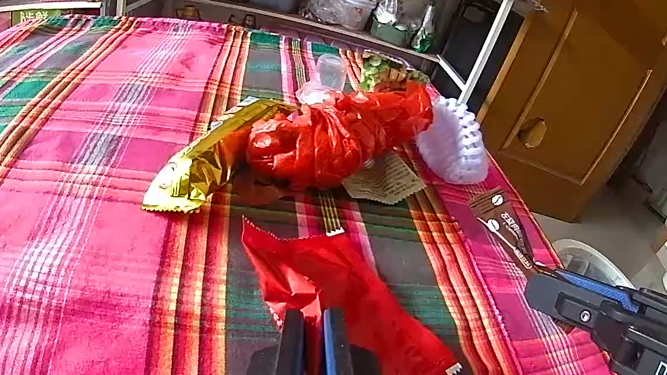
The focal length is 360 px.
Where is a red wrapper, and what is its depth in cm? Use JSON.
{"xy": [318, 144], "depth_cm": 18.9}
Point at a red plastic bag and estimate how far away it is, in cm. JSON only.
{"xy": [354, 288], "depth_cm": 14.6}
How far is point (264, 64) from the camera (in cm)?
34.4
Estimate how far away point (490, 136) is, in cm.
109.7
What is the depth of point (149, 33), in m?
0.348
